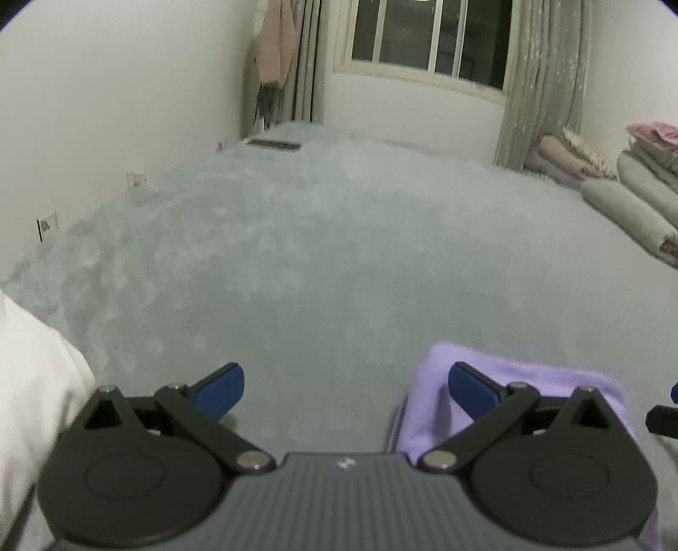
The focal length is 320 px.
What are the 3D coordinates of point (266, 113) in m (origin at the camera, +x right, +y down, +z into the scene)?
(-0.591, -1.330, 2.032)

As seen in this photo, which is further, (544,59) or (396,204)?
(544,59)

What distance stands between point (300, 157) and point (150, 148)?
0.945 m

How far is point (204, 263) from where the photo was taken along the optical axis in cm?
28.6

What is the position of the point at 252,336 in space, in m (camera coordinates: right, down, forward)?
(-0.068, 0.032, 0.223)

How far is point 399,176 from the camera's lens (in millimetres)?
702

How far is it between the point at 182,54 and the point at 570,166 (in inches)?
94.74

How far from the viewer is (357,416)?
0.179m

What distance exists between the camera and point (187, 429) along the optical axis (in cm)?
7.2

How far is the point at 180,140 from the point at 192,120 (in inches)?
6.46

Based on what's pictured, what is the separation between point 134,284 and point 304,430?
0.202 metres

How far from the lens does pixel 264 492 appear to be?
1.99 inches

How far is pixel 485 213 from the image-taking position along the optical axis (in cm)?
56.2

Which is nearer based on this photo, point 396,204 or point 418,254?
point 418,254

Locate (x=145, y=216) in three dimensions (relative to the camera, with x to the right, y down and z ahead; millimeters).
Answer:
(-263, -100, 345)

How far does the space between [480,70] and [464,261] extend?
103.84 inches

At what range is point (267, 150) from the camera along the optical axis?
806 millimetres

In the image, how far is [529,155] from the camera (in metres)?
2.026

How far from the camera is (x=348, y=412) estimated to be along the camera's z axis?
18.1 centimetres

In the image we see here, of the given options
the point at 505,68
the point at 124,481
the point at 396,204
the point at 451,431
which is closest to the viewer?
the point at 124,481

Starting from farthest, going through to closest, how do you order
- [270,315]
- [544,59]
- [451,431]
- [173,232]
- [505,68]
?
[505,68] → [544,59] → [173,232] → [270,315] → [451,431]

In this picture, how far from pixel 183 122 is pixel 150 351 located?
1676mm

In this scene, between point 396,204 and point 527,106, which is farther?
point 527,106
